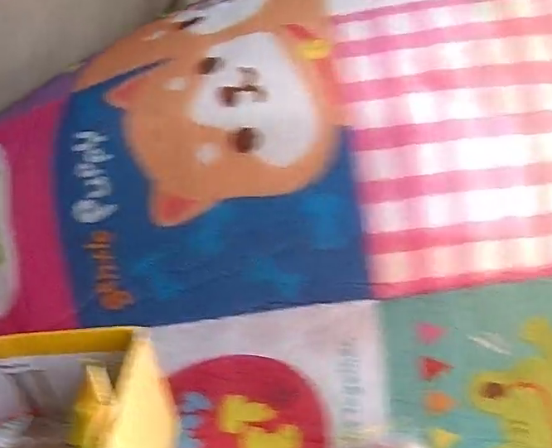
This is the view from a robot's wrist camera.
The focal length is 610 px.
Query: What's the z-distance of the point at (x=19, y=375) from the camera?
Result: 0.318m
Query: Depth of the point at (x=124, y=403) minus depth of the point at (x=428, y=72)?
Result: -0.104m
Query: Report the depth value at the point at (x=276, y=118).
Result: 0.379m
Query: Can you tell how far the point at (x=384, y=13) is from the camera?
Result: 0.387m
